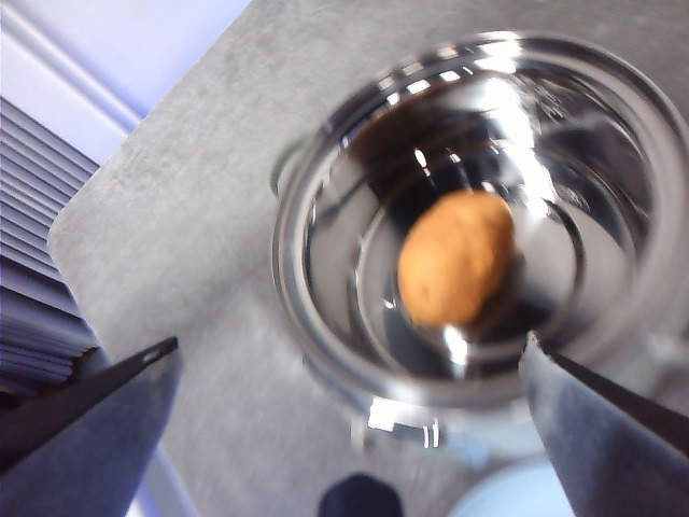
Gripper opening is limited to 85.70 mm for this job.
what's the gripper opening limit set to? 85.70 mm
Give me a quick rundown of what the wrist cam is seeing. A shiny metal bowl sits on a grey surface with a single lumpy orange-brown item inside it. Two dark gripper fingers come in from the lower left and lower right, and part of a light blue object shows at the bottom edge. The image is a bit blurry.
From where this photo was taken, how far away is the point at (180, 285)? Around 529 mm.
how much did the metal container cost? Can't tell from a photo.
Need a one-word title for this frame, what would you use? Bowl
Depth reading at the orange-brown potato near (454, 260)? Around 290 mm.
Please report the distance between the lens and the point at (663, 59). Around 406 mm.
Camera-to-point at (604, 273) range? Around 307 mm.
